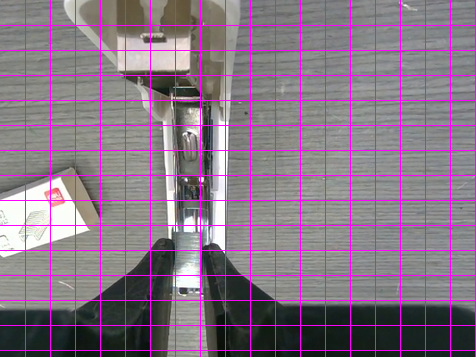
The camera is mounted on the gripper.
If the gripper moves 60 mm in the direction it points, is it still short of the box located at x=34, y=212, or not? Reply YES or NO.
NO.
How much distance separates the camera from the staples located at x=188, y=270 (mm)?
150
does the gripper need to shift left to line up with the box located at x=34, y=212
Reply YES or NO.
YES.
